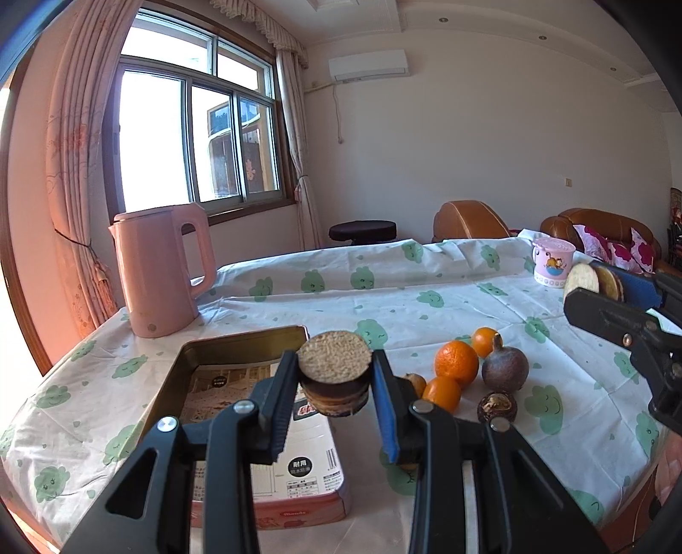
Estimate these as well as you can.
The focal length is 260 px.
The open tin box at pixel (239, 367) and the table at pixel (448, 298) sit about 33.3 centimeters from each other.
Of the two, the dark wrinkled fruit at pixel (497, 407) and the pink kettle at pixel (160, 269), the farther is the pink kettle.
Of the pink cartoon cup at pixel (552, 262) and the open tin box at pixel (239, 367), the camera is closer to the open tin box.
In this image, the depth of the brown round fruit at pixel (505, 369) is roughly 18.6 centimeters.
